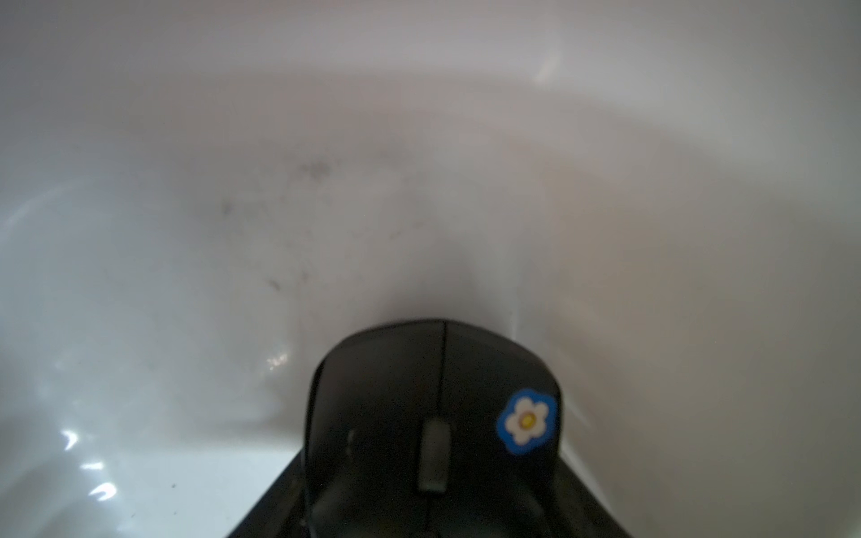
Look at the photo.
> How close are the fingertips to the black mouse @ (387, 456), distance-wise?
The gap is 3.5 cm.
